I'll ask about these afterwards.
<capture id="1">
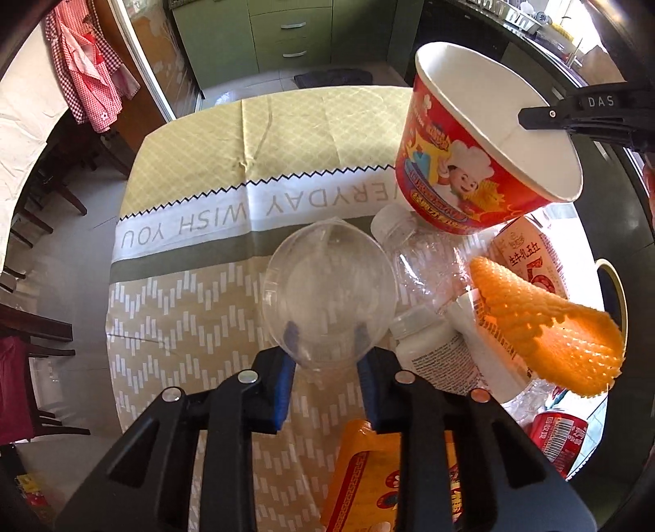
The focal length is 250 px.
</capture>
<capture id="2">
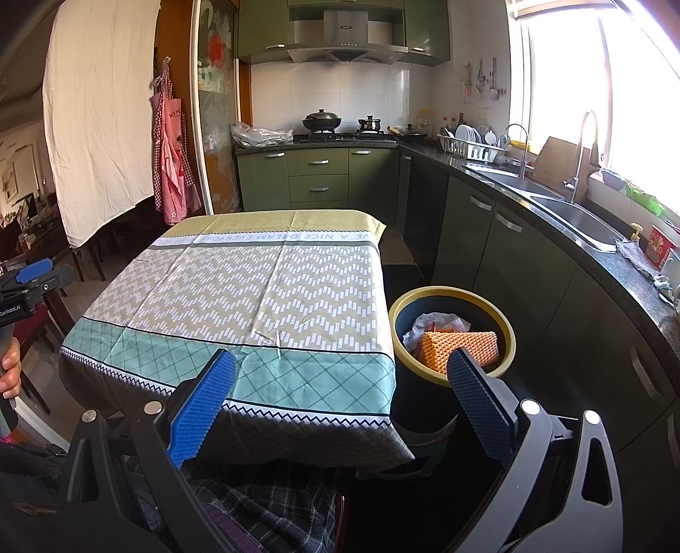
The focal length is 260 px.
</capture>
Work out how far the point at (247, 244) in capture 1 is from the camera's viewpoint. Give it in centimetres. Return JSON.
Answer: {"answer_cm": 19.5}
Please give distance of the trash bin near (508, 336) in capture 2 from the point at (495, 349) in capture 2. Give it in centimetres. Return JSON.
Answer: {"answer_cm": 3.2}
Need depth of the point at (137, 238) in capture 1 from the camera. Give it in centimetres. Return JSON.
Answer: {"answer_cm": 19.8}
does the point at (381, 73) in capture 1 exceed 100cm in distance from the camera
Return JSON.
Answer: {"answer": true}
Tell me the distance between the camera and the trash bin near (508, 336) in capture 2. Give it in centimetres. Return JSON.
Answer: {"answer_cm": 37.7}
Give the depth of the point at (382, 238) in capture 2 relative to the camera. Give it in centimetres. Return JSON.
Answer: {"answer_cm": 213.3}
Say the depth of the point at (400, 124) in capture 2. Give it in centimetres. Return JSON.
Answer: {"answer_cm": 212.7}
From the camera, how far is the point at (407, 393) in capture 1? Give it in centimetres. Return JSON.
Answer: {"answer_cm": 6.9}
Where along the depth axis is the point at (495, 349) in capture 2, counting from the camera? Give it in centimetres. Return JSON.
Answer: {"answer_cm": 37.9}
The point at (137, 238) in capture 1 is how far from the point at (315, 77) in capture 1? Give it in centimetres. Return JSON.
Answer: {"answer_cm": 166.3}
